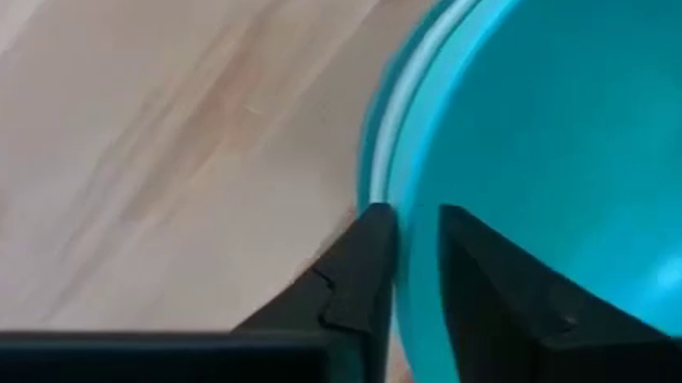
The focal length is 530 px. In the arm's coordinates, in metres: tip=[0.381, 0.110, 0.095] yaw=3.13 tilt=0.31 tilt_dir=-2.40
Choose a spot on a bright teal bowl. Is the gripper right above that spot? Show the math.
Bright teal bowl: pixel (648, 120)
Spot straight below the gripper: (341, 151)
Gap right in the picture ≈ 0.088 m
Gap up in the picture ≈ 0.017 m
Picture right, in the arm's axes = (cos(yaw), sin(yaw)) = (cos(3.13), sin(3.13)) = (-1.000, 0.012)
Picture up, in the arm's axes = (-sin(yaw), cos(yaw)) = (-0.012, -1.000)
Move = gap right · picture right + gap up · picture up = 0.088 · (-1.000, 0.012) + 0.017 · (-0.012, -1.000) = (-0.088, -0.016) m
Target = tip + move = (0.381, 0.110) + (-0.088, -0.016) = (0.293, 0.094) m
Distance to move = √((-0.088)² + (-0.016)²) = 0.089 m
Lined up (within 0.02 m)? 0.089 ≥ 0.02, so no
